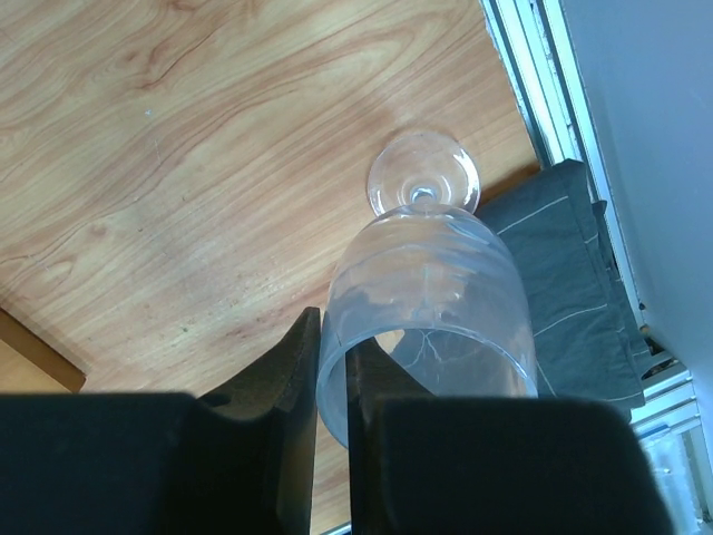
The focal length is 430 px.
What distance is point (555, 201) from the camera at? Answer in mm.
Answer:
roughly 266 mm
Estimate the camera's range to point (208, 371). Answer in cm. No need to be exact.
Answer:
roughly 33 cm
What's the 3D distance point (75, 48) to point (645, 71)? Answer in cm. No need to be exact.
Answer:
roughly 30 cm
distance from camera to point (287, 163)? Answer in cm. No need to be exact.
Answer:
roughly 26 cm
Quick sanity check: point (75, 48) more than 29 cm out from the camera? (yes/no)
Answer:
no
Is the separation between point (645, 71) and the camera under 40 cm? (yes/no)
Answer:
yes
